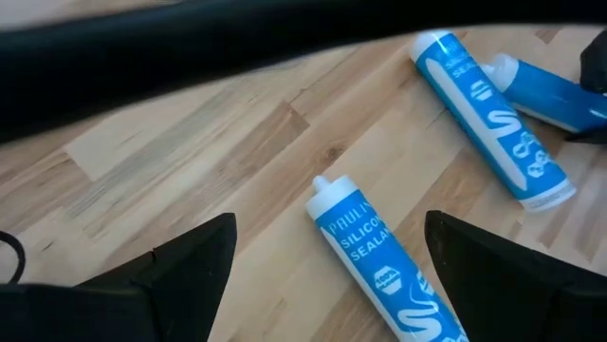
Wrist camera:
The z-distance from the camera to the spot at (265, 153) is 30.0 centimeters.
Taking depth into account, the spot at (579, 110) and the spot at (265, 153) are 35.1 centimeters apart.
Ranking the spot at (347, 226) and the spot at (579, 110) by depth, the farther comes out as the spot at (579, 110).
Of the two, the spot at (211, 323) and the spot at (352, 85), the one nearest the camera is the spot at (211, 323).
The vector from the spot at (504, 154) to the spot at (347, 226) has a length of 19.2 centimeters.
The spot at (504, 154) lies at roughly 31.2 centimeters from the camera.
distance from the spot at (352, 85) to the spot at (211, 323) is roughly 30.3 centimeters
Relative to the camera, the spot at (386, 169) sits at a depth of 31.8 centimeters.
